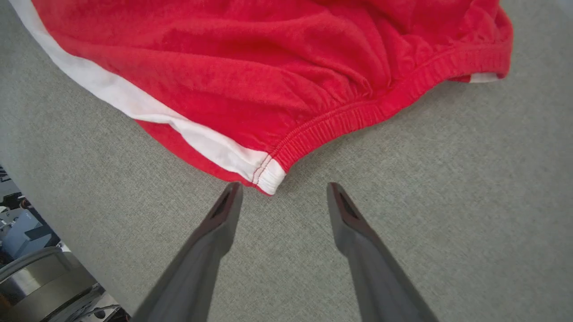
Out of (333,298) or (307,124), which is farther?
(333,298)

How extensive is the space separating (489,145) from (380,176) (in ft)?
0.286

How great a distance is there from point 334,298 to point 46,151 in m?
0.282

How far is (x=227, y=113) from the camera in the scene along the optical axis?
0.486 feet

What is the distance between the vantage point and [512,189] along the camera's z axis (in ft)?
0.525

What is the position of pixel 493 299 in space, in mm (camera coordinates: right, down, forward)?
(163, 108, 161)

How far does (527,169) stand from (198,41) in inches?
10.26

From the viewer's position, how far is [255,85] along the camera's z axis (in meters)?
0.136

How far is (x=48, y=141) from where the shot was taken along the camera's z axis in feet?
0.623

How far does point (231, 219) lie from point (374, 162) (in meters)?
0.117

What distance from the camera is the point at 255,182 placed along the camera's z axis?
14.4cm

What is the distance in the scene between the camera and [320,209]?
164 millimetres

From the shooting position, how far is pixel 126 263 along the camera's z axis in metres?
0.193

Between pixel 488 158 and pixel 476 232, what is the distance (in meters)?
0.057

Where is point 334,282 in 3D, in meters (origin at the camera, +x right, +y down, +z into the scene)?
(0.038, 0.093, 0.167)

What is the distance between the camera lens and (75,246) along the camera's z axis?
21.0cm

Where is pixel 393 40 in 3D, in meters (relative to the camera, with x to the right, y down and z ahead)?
(0.071, -0.079, 0.142)

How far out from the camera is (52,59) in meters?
0.168

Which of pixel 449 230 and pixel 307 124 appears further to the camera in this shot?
pixel 449 230

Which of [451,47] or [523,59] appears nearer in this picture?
[451,47]

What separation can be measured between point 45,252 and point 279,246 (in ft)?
1.498
